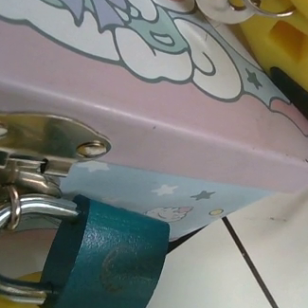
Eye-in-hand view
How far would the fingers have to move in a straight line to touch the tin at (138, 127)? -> approx. 1.9 inches
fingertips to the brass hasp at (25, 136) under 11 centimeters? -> yes
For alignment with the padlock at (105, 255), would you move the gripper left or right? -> left
